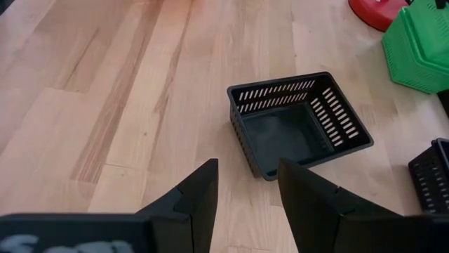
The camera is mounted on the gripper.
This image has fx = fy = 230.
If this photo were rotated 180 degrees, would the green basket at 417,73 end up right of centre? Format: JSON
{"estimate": "no"}
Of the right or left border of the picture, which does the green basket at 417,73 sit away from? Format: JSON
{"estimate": "left"}
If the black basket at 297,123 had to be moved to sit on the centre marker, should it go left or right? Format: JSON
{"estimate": "left"}
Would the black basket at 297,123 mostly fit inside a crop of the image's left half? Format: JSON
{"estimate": "no"}
